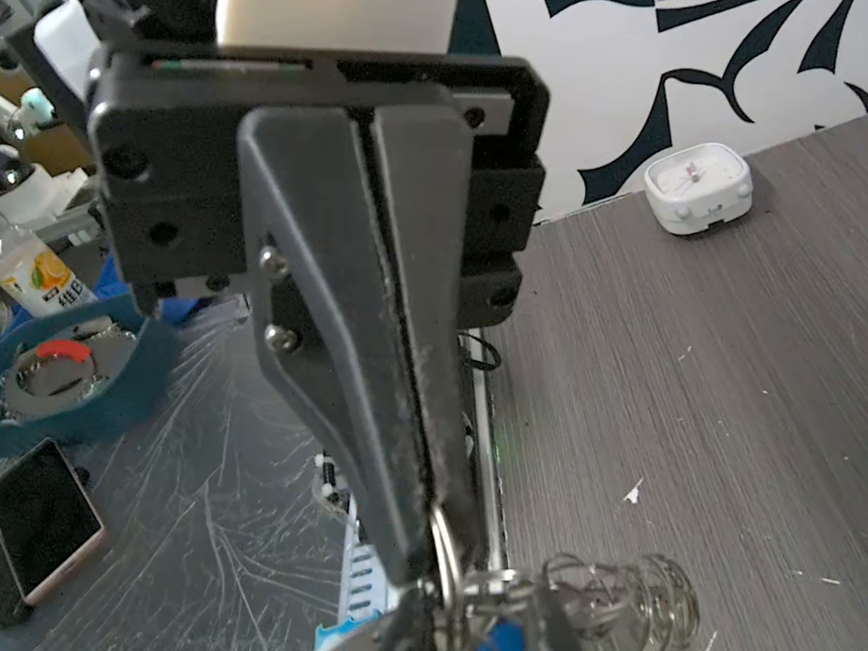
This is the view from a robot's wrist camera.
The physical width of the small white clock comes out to 9.5 cm.
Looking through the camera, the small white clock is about 59.9 cm away.
